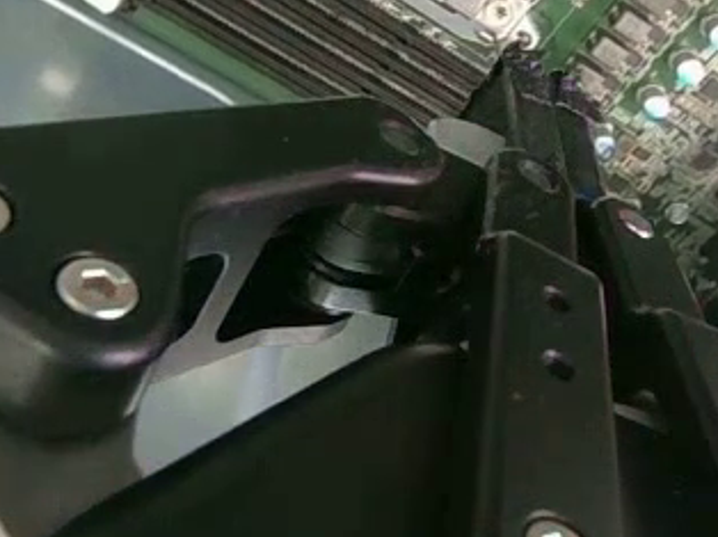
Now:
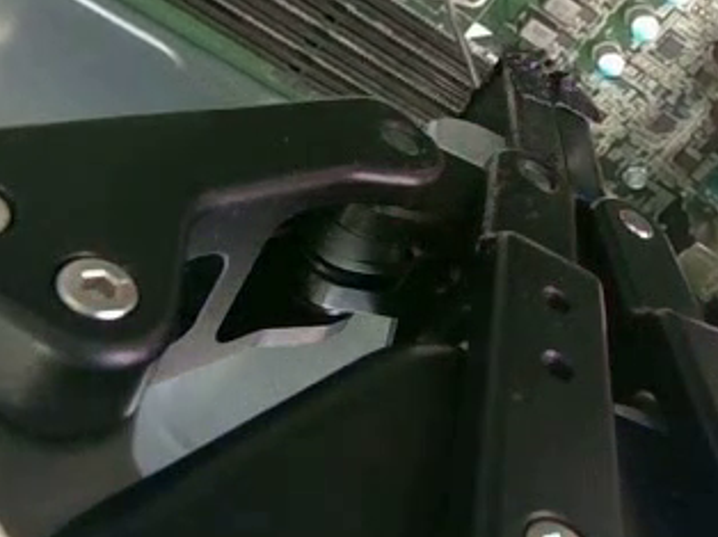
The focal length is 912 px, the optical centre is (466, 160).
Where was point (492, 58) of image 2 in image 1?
hidden
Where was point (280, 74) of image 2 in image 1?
hidden
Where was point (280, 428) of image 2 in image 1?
on the gripper
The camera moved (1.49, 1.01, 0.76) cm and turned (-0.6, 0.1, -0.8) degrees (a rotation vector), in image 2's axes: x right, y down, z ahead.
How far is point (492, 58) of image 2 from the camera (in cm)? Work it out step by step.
Same point in image 1: hidden, so can't triangulate
Estimated depth ~ 27.4 cm
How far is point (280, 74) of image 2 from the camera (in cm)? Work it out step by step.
Same point in image 1: hidden, so can't triangulate
Estimated depth ~ 27.7 cm
